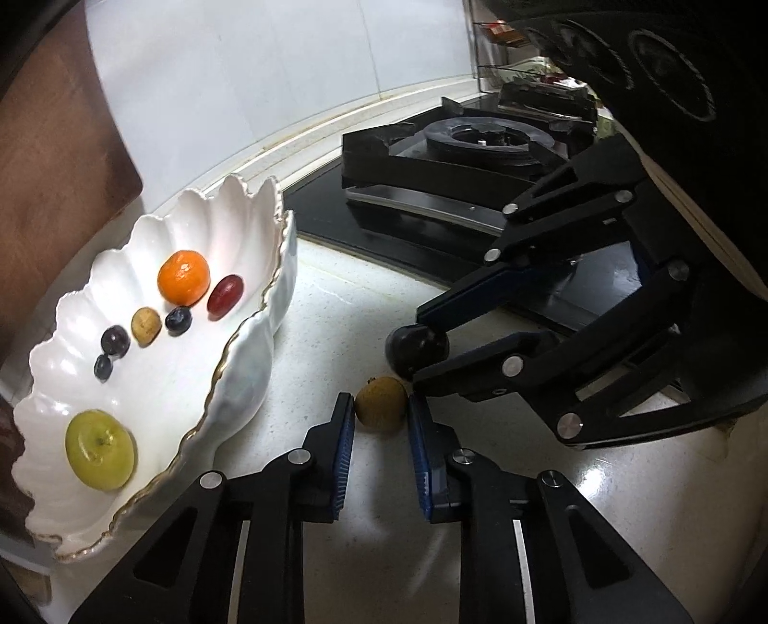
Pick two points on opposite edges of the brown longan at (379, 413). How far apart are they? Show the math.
True span ≈ 2.5 cm
Opposite edges: (377, 433), (384, 376)
Span in pixels = sqrt((384 - 377)^2 + (433 - 376)^2) = 57 px
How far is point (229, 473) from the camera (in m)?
0.121
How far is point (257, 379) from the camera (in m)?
0.099
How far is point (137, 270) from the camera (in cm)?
21.0
